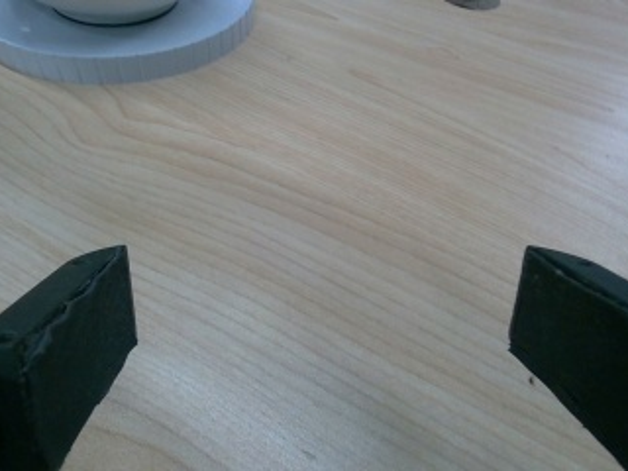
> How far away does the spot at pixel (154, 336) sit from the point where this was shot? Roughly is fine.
About 5in.
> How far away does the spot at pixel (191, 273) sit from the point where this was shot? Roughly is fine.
About 6in.
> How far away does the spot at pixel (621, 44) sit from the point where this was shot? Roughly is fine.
About 12in.
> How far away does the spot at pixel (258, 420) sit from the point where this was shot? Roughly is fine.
About 5in.
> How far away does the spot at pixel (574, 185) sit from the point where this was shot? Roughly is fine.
About 8in.
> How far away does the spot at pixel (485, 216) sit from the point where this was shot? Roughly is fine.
About 7in.
